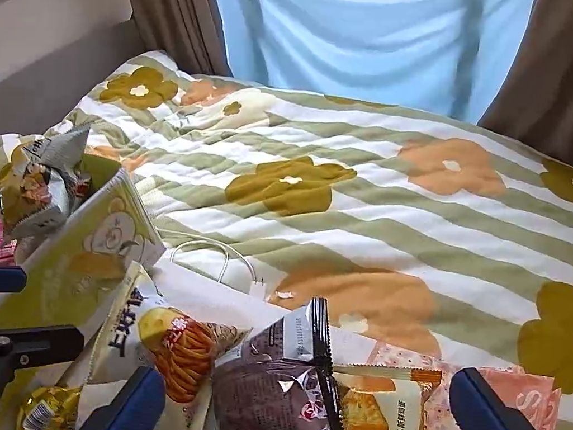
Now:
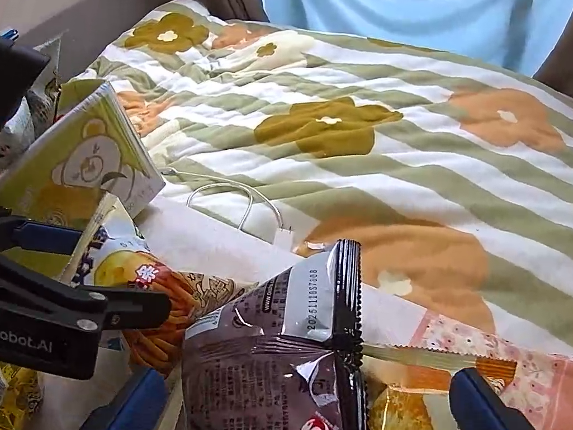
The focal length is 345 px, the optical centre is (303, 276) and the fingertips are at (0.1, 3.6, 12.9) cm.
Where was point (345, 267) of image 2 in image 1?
[318, 315]
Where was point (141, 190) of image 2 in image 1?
[148, 255]
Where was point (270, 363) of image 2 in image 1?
[278, 375]
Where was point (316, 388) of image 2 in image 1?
[307, 388]
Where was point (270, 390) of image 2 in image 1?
[280, 390]
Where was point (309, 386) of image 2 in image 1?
[303, 387]
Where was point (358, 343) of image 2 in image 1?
[330, 361]
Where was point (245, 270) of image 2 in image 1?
[241, 319]
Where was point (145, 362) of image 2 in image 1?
[181, 387]
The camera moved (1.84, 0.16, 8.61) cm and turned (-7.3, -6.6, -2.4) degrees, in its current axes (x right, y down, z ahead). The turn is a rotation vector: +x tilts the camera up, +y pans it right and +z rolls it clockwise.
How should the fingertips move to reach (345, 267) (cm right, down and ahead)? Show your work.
Match in image 1: (318, 315)
Lens distortion: small
Without the rotation = (318, 315) rotated by (7.3, 6.6, 2.4) degrees = (357, 272)
Parallax in x = 357 - 345 = 12 px
Pixels from centre = 357 - 303 = 54 px
Depth = (focal length · move right - pixels from centre · move ahead) / parallax = (345 · 1.84 - 54 · 8.61) / 12 = (634.8 - 464.94) / 12 = 169.86 / 12 = 14.2 cm
Right of the camera = (x - centre x) · depth / focal length = (345 - 303) · 14.2 / 345 = 1.7 cm
Down from the camera = (y - centre y) · depth / focal length = (267 - 276) · 14.2 / 345 = -0.4 cm
From the fingertips = (right, down, depth) - fingertips = (1.7, -0.4, 14.2) - (0.1, 3.6, 12.9) = (1.6, -4.0, 1.3) cm
If I closed now, would that point be between the fingertips? no
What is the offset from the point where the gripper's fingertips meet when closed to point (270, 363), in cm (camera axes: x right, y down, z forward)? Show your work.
Match in image 1: (278, 375)
Lens distortion: small
Without the rotation = (278, 375) rotated by (7.3, 6.6, 2.4) degrees = (315, 328)
Parallax in x = 315 - 270 = 45 px
Pixels from centre = 315 - 303 = 12 px
Depth = (focal length · move right - pixels from centre · move ahead) / parallax = (345 · 1.84 - 12 · 8.61) / 45 = (634.8 - 103.32) / 45 = 531.48 / 45 = 11.8 cm
Right of the camera = (x - centre x) · depth / focal length = (270 - 303) · 11.8 / 345 = -1.1 cm
Down from the camera = (y - centre y) · depth / focal length = (363 - 276) · 11.8 / 345 = 3.0 cm
From the fingertips = (right, down, depth) - fingertips = (-1.1, 3.0, 11.8) - (0.1, 3.6, 12.9) = (-1.2, -0.6, -1.1) cm
If I closed now, would that point be between the fingertips? yes
